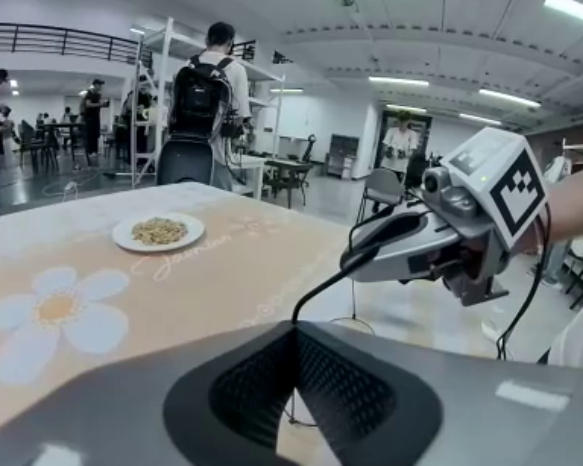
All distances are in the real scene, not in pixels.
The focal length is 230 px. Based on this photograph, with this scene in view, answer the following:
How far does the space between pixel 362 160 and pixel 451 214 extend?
505.3 centimetres

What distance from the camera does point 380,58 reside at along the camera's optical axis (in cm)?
355.1

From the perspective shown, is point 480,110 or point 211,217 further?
point 480,110

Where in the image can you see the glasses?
(316,293)

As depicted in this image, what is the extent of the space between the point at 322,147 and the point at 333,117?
0.735 metres

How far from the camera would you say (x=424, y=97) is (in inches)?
164.34

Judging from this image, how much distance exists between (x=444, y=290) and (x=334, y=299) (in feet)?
0.600

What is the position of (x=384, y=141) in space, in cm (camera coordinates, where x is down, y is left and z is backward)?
(-199.6, -208.2, -457.4)

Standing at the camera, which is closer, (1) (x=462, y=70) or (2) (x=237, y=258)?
(2) (x=237, y=258)

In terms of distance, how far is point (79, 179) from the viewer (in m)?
2.401

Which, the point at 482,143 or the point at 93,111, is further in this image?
the point at 93,111

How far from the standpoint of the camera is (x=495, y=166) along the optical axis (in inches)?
5.26

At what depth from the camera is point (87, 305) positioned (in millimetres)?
191

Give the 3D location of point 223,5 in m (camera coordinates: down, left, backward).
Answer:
(-3.243, 0.984, -2.265)

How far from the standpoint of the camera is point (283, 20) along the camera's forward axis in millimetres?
2783

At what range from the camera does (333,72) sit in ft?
14.076

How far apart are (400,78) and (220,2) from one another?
3.754 meters

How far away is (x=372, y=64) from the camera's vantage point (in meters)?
3.874
